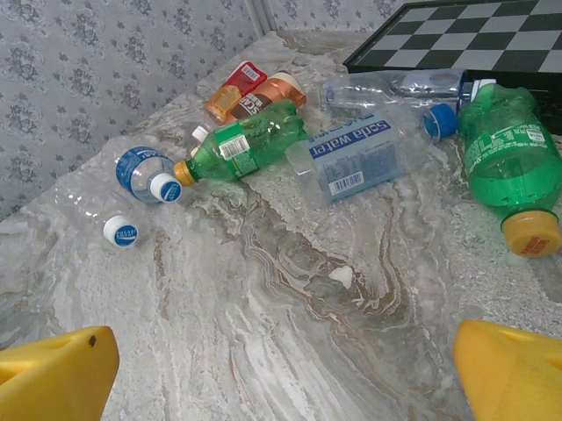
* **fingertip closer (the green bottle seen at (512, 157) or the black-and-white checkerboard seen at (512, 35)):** The green bottle
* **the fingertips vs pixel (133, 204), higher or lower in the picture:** Lower
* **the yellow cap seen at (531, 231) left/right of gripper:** Right
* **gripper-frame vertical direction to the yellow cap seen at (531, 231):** Down
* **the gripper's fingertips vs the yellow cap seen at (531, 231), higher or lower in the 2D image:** Lower
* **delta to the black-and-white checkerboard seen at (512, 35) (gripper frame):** Right: 25cm / up: 9cm / forward: 35cm
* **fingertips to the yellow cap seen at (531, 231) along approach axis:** 12cm
